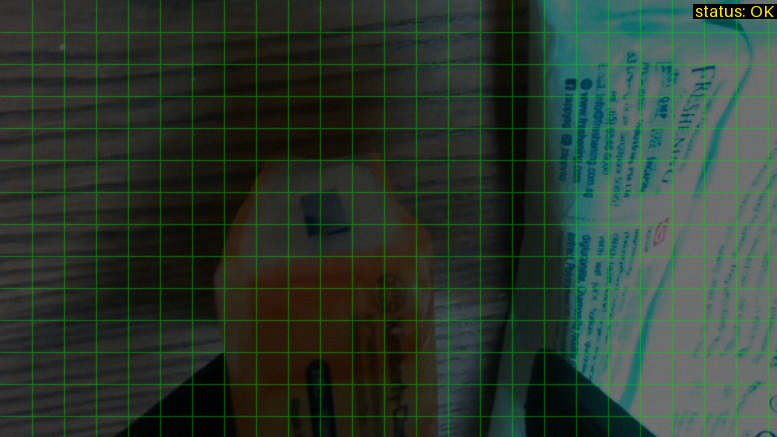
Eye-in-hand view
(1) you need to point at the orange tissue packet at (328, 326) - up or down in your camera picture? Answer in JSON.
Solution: {"value": "up"}
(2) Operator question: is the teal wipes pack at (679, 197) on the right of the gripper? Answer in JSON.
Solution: {"value": true}
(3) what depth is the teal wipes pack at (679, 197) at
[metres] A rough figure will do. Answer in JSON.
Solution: {"value_m": 0.08}
